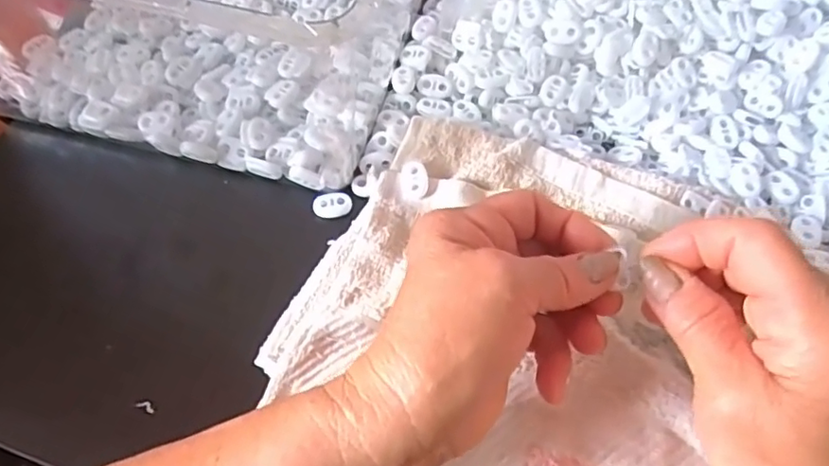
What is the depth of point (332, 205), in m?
0.345
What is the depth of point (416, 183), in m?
0.339
